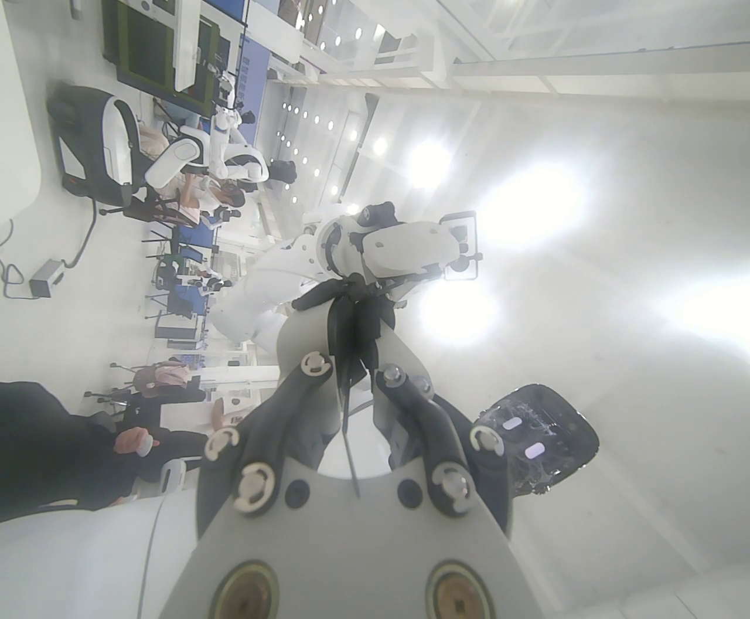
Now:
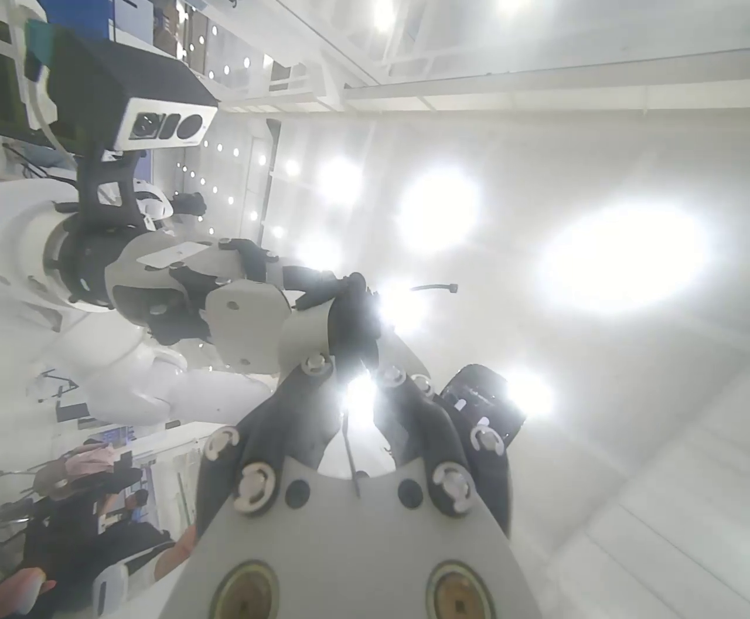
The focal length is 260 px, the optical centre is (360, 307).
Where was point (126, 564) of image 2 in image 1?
[186, 462]
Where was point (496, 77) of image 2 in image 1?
[651, 54]
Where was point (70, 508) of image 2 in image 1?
[153, 406]
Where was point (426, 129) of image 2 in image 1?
[539, 114]
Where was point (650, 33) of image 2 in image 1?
out of view
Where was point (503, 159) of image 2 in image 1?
[631, 158]
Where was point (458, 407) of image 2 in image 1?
[508, 425]
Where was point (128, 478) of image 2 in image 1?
[195, 396]
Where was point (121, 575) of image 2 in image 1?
[181, 469]
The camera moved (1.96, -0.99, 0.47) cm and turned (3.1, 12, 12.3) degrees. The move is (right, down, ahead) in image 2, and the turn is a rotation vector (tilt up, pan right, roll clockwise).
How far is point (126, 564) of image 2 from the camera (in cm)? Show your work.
Same point in image 1: (186, 462)
Lens distortion: small
With the camera's turn undone = (186, 462) rotated by (-3.1, -12, -12.3) degrees = (134, 560)
Shift in x = 134 - 126 = 8 px, too small to triangulate
Depth by eye ≈ 84.3 cm
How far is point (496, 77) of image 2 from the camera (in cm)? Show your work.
Same point in image 1: (651, 54)
Lens distortion: small
With the camera's turn undone = (651, 54) rotated by (-3.1, -12, -12.3) degrees = (497, 76)
Shift in x = 497 - 496 = 1 px, too small to triangulate
Depth by eye ≈ 356.8 cm
